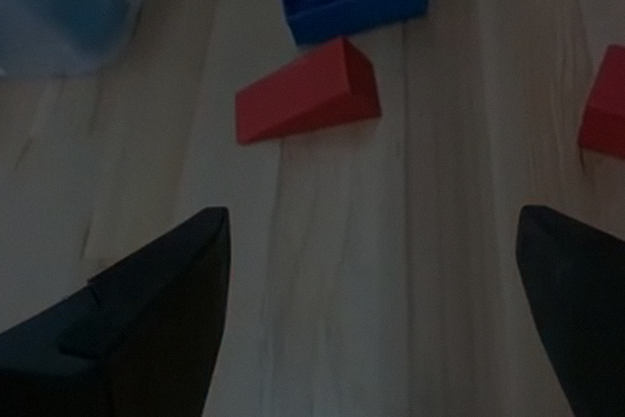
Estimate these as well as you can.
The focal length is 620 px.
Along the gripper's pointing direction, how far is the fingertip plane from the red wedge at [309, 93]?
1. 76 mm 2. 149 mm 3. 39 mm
2
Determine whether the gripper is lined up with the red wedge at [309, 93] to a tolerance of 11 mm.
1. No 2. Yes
1
